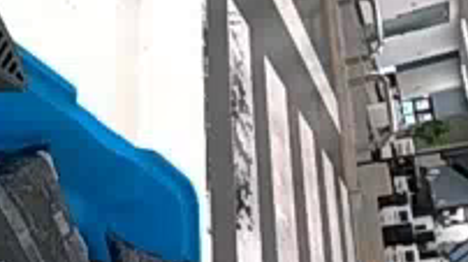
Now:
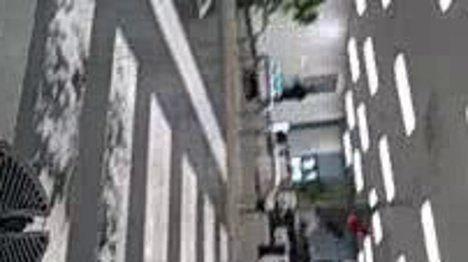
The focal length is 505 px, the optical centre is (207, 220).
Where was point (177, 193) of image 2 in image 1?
[297, 152]
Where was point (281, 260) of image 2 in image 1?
[403, 210]
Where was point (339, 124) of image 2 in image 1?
[455, 57]
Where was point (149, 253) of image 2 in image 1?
[279, 214]
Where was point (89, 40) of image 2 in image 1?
[206, 11]
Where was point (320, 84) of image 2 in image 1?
[430, 16]
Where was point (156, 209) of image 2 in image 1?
[281, 169]
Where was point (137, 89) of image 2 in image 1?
[251, 50]
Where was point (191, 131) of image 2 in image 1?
[302, 85]
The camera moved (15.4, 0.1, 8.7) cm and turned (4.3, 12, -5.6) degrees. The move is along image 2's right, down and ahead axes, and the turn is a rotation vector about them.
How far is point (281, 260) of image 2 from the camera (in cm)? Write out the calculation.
In image 1: (403, 210)
Lens distortion: small
Corrected for the turn = (403, 210) rotated by (-4.3, -12, 5.6) degrees = (288, 261)
Shift in x = 288 − 281 = 7 px, too small to triangulate
Estimated depth ≈ 952.4 cm
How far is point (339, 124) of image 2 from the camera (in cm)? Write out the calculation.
In image 1: (455, 57)
Lens distortion: small
Corrected for the turn = (455, 57) rotated by (-4.3, -12, 5.6) degrees = (342, 126)
Shift in x = 342 − 339 = 3 px, too small to triangulate
Estimated depth ≈ 1010.4 cm
